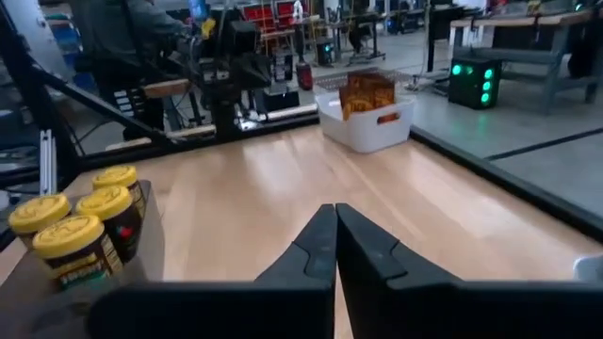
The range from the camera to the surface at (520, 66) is 3763 mm.
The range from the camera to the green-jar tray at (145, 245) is 301 mm.
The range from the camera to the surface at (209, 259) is 373 mm.
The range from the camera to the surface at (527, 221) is 360 mm.
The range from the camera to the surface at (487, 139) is 2755 mm.
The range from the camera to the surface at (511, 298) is 34 mm.
